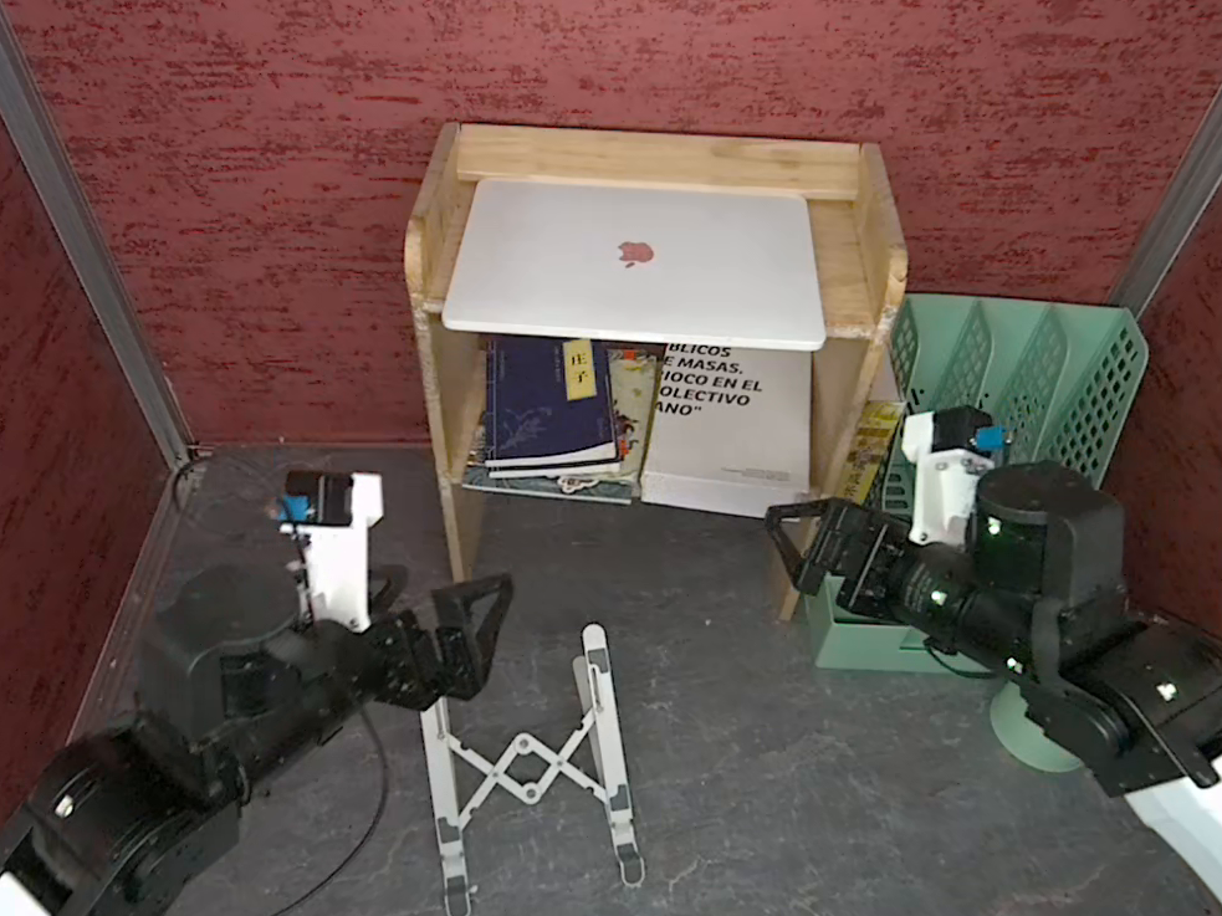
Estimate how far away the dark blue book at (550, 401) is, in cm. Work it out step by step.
Real size ≈ 13.9 cm
Opposite edges: (484, 401), (615, 401)
Size in the image = 615 − 484 = 131 px
Focal length ≈ 900 px
Depth = focal length × real size / size in the image = 900 × 13.9 / 131 = 95.5 cm
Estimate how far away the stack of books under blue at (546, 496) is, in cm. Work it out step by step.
Real size ≈ 17.2 cm
Opposite edges: (461, 485), (630, 507)
Size in the image = √((630 − 461)² + (507 − 485)²) = 170 px
Depth = focal length × real size / size in the image = 900 × 17.2 / 170 = 91.1 cm
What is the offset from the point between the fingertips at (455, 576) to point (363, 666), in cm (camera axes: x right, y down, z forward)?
-4.0, 4.7, -9.9
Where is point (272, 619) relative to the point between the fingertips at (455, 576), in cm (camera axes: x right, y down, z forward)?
-6.0, 1.1, -19.5
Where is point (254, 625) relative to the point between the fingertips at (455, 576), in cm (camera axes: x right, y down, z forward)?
-6.7, 1.3, -19.9
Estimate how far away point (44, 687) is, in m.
0.97
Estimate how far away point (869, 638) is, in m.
0.98
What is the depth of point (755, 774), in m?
0.95
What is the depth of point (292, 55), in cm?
86.4
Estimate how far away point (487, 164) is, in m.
0.84
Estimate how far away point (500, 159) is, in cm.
83.7
